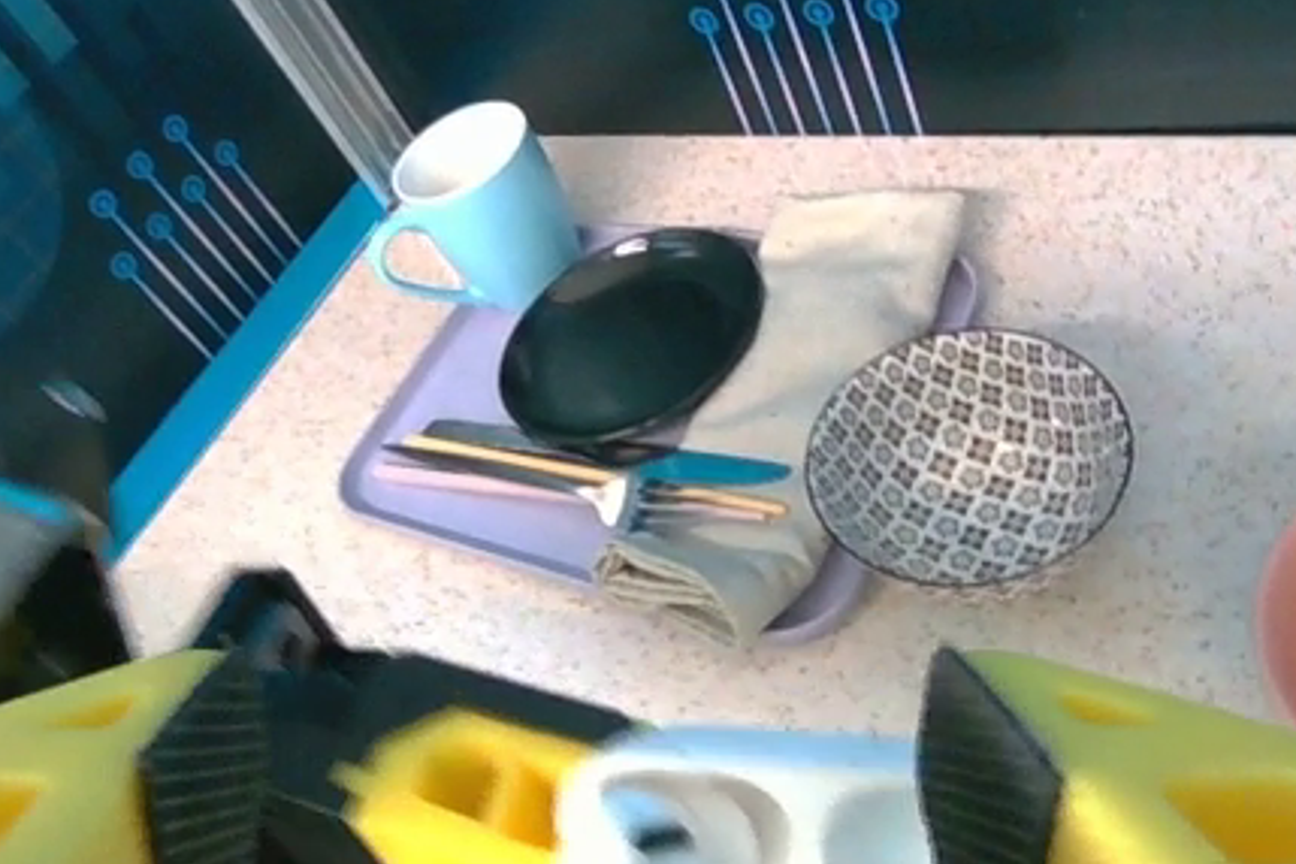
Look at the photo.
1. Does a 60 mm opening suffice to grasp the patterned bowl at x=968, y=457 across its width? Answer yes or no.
no
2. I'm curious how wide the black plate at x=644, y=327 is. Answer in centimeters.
15.0 cm
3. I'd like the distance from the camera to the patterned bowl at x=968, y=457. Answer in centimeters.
48.5 cm
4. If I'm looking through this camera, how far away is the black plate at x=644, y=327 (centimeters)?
62.5 cm
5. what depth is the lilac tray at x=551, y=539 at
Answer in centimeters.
56.5 cm
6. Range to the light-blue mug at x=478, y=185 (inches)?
24.7 in
